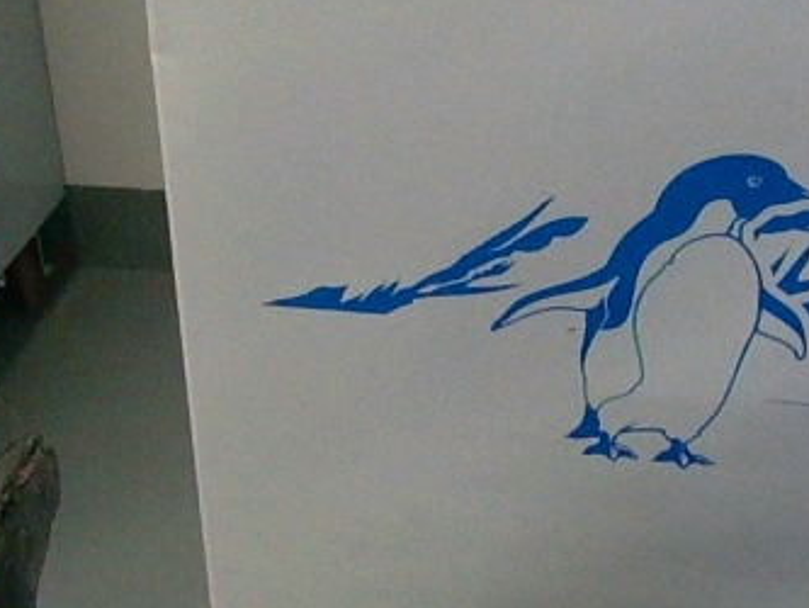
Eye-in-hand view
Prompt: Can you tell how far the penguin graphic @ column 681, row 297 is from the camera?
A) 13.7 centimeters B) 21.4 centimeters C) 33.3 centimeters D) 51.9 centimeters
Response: C

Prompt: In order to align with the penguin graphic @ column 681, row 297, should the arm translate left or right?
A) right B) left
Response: A

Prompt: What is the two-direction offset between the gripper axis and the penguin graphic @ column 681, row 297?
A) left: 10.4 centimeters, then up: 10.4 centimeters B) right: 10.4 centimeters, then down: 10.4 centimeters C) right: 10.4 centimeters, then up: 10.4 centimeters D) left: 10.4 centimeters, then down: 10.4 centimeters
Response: B

